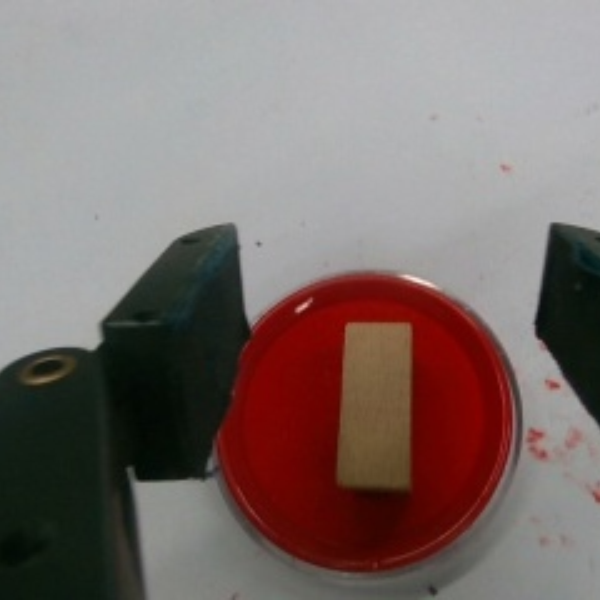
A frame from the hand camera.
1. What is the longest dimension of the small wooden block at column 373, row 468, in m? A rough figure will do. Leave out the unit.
0.03
